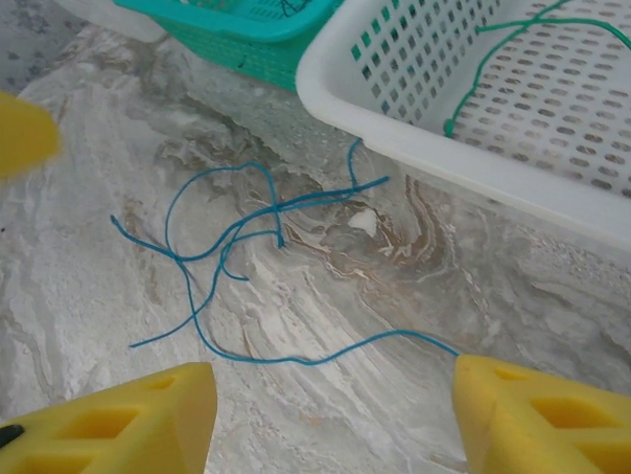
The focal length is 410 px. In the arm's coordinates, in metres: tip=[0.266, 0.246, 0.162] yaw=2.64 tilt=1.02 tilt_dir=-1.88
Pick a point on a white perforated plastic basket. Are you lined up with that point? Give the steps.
White perforated plastic basket: at (558, 139)
Spot straight below the gripper: (419, 428)
Gap right in the image: about 0.108 m
Gap up in the image: about 0.156 m
Image right, in the arm's axes = (cos(yaw), sin(yaw)) = (cos(2.64), sin(2.64)) = (-0.877, 0.481)
Image up, in the arm's axes = (-sin(yaw), cos(yaw)) = (-0.481, -0.877)
Move = gap right * image right + gap up * image up = 0.108 * (-0.877, 0.481) + 0.156 * (-0.481, -0.877) = (-0.170, -0.085) m
Target = tip + move = (0.266, 0.246) + (-0.170, -0.085) = (0.096, 0.161) m
Length of the move = sqrt((-0.170)^2 + (-0.085)^2) = 0.190 m
Lined up (within 0.02 m)? 0.190 >= 0.02, so no
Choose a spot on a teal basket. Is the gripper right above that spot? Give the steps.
Teal basket: at (235, 23)
Spot straight below the gripper: (419, 428)
Gap right in the image: about -0.069 m
Gap up in the image: about 0.217 m
Image right, in the arm's axes = (cos(yaw), sin(yaw)) = (cos(2.64), sin(2.64)) = (-0.877, 0.481)
Image up, in the arm's axes = (-sin(yaw), cos(yaw)) = (-0.481, -0.877)
Move = gap right * image right + gap up * image up = -0.069 * (-0.877, 0.481) + 0.217 * (-0.481, -0.877) = (-0.044, -0.223) m
Target = tip + move = (0.266, 0.246) + (-0.044, -0.223) = (0.222, 0.023) m
Length of the move = sqrt((-0.044)^2 + (-0.223)^2) = 0.227 m
Lined up (within 0.02 m)? 0.227 >= 0.02, so no
